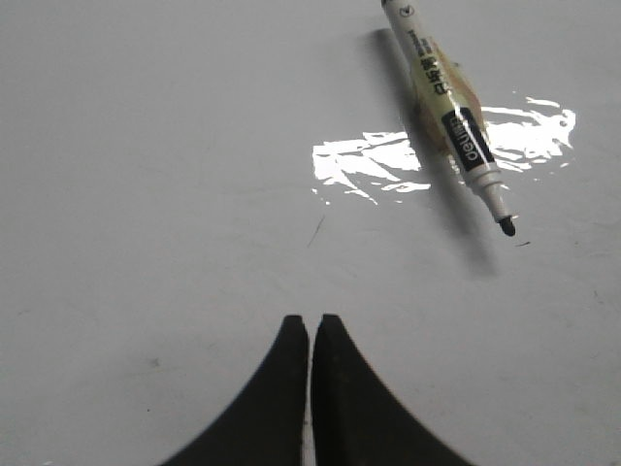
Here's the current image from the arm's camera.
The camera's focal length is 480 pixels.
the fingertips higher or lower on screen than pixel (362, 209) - lower
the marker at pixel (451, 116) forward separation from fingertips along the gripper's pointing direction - 113 millimeters
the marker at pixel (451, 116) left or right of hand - right
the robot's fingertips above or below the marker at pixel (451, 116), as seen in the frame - below
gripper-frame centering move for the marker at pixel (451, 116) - 63 millimeters right, then 38 millimeters up
